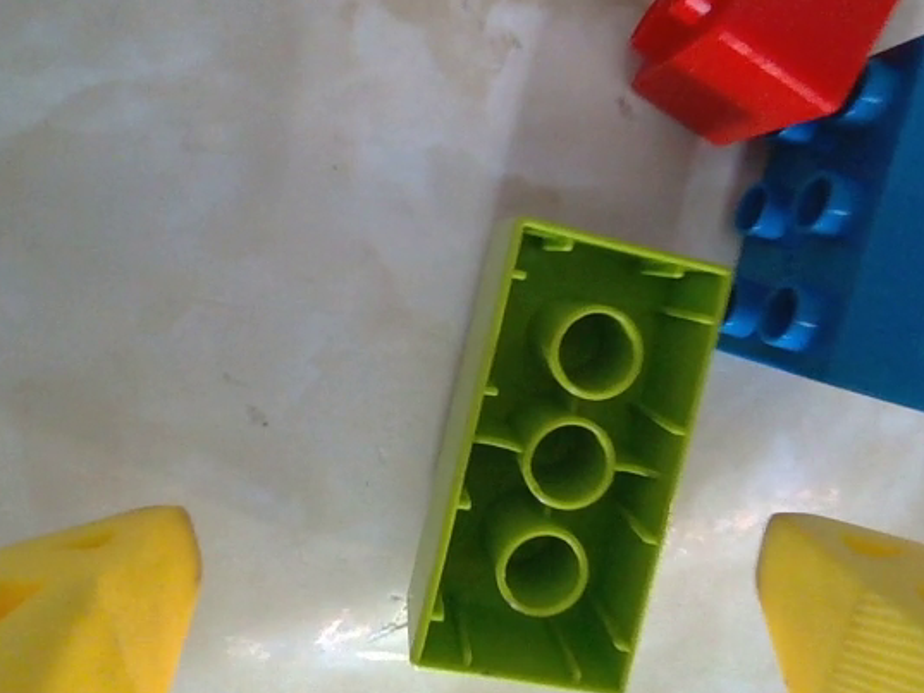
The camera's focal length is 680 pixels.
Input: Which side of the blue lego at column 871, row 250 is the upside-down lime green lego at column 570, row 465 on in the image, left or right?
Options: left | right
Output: left
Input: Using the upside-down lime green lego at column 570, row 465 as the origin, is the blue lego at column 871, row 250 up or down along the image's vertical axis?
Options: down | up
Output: up
